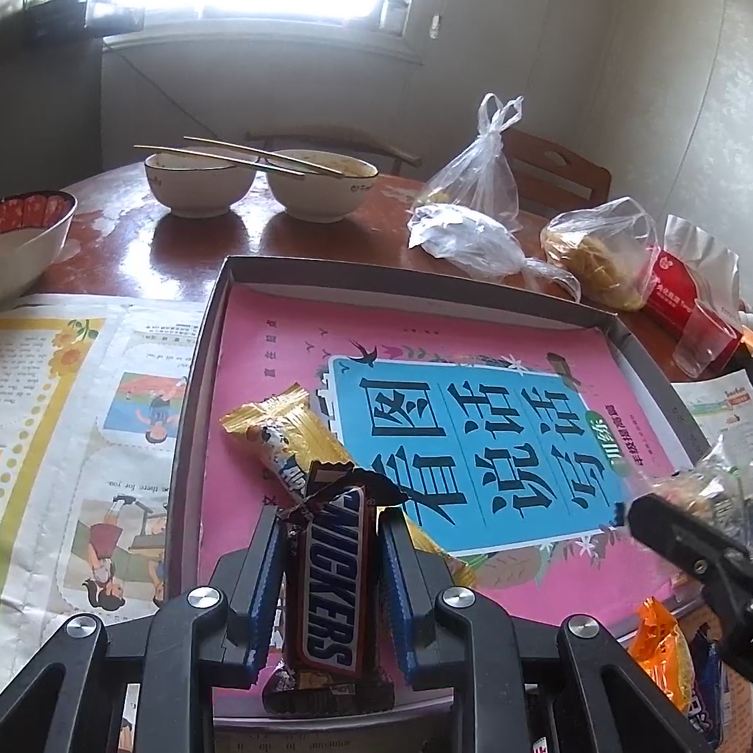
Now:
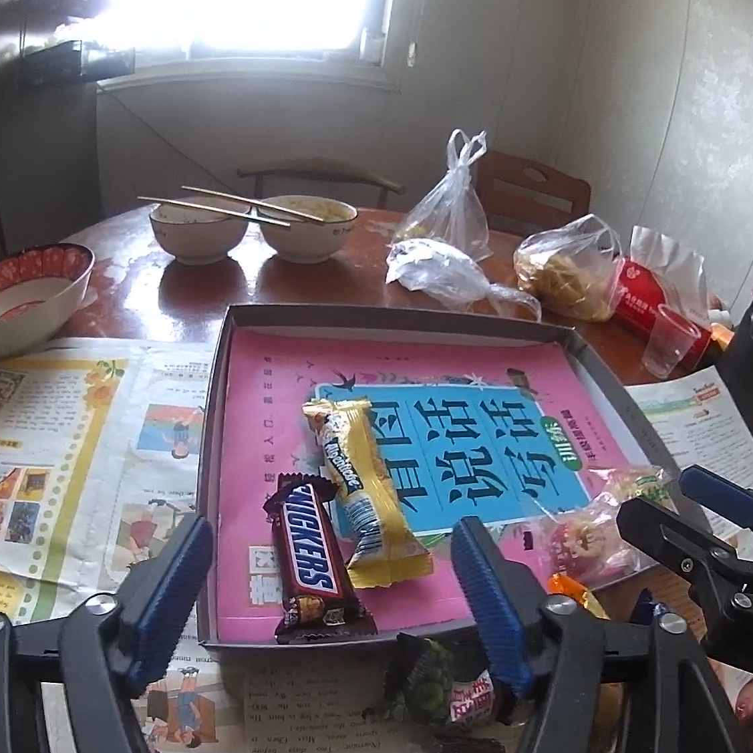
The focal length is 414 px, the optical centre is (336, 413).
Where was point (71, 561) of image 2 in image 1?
[17, 572]
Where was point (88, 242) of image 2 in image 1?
[79, 193]
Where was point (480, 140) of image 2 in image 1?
[515, 105]
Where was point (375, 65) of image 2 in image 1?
[396, 35]
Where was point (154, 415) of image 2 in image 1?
[129, 386]
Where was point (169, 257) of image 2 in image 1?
[164, 209]
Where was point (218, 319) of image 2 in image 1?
[214, 275]
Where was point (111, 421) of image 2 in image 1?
[77, 392]
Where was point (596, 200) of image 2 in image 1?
[617, 190]
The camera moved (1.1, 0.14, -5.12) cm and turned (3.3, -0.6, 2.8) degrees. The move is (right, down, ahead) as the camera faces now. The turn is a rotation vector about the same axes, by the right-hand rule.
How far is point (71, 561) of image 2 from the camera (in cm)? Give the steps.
Match in image 1: (17, 572)
Lens distortion: too large to triangulate
Estimated depth ≈ 16.9 cm
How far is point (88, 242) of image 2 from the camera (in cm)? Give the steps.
Match in image 1: (79, 193)
Lens distortion: too large to triangulate
Estimated depth ≈ 45.8 cm
